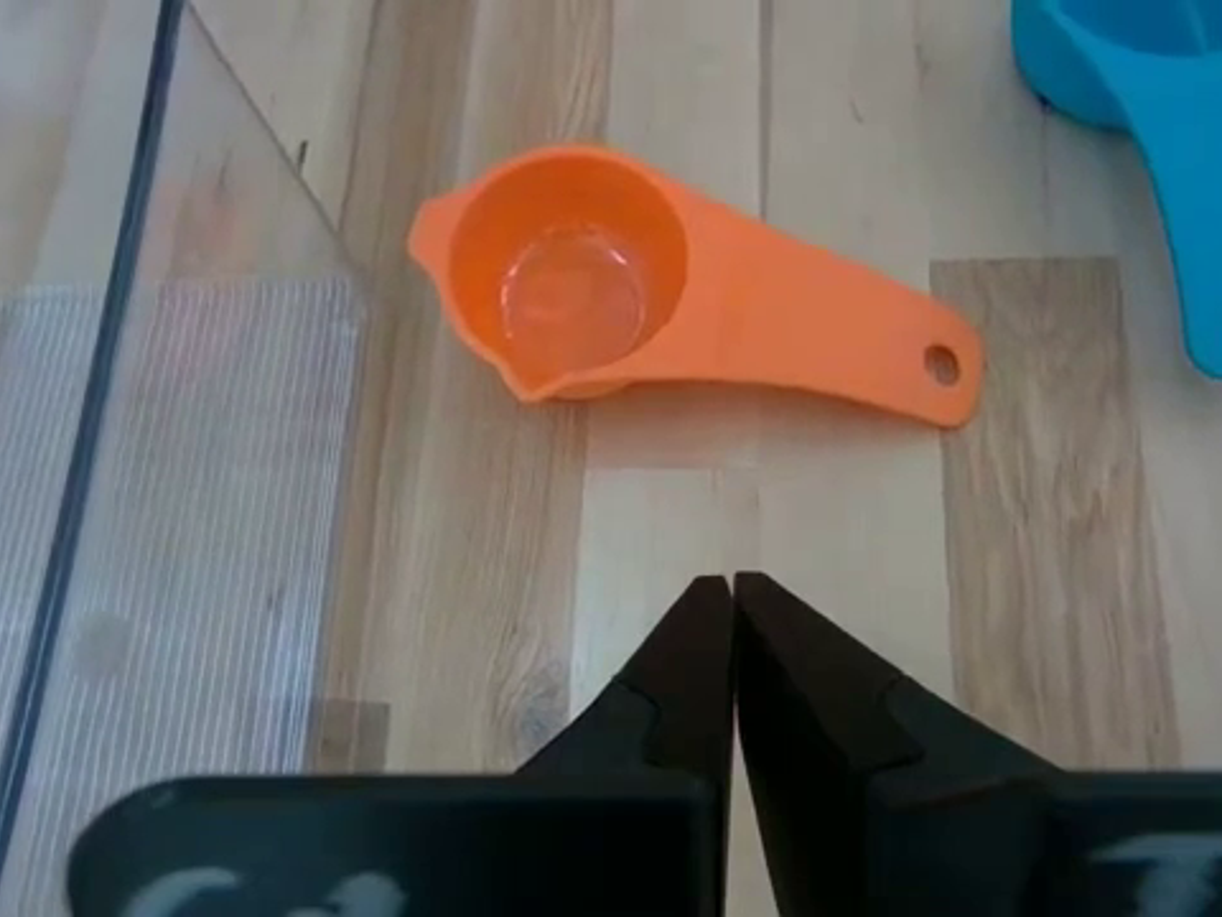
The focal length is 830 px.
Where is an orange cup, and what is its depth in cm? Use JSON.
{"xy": [619, 284], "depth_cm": 21.3}
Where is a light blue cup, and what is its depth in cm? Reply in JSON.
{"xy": [1179, 72], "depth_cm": 17.8}
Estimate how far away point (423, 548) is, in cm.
20.5
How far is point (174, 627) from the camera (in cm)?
20.7
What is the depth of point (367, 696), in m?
0.20
